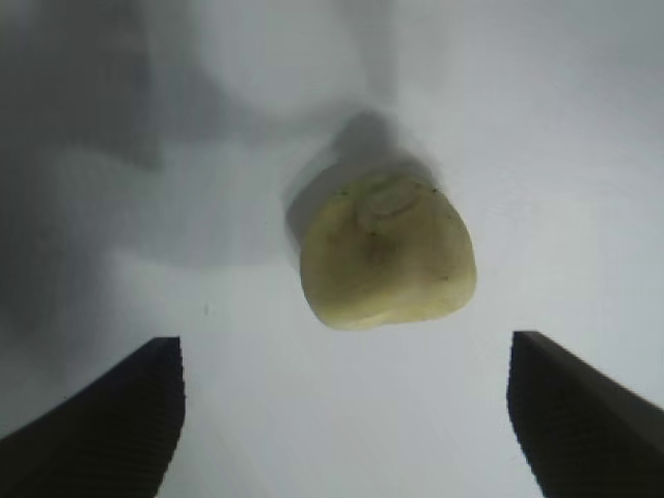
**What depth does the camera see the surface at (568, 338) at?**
215 mm

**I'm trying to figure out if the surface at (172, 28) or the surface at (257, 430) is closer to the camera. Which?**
the surface at (172, 28)

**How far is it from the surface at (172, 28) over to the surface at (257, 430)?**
162 mm

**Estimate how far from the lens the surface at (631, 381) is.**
219 mm

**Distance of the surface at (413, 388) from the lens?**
221 mm

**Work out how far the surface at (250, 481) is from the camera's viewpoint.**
233 mm

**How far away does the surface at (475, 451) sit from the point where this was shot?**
227 mm

